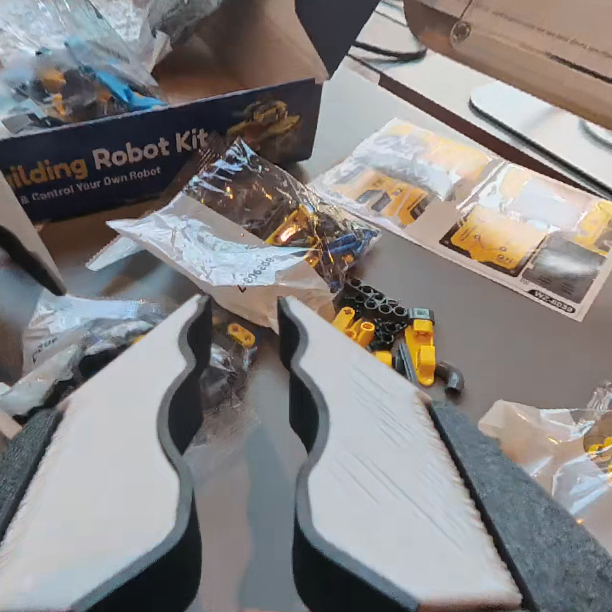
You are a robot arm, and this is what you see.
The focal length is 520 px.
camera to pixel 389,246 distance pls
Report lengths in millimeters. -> 341 millimeters
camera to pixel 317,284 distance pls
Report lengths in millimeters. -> 273 millimeters
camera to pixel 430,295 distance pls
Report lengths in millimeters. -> 314 millimeters
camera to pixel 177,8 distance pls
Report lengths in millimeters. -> 426 millimeters
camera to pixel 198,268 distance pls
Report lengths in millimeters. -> 266 millimeters
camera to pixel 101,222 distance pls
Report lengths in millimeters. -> 333 millimeters
